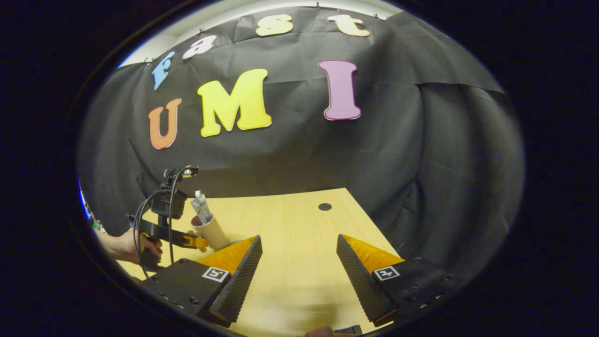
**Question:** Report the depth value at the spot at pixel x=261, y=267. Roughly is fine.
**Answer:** 30 centimeters

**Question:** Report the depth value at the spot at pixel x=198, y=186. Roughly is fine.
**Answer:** 68 centimeters

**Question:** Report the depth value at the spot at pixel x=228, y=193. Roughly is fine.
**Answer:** 71 centimeters

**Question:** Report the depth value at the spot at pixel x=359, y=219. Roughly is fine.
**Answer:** 47 centimeters

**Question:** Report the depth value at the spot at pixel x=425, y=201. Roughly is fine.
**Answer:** 65 centimeters

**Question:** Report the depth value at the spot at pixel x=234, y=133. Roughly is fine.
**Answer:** 61 centimeters

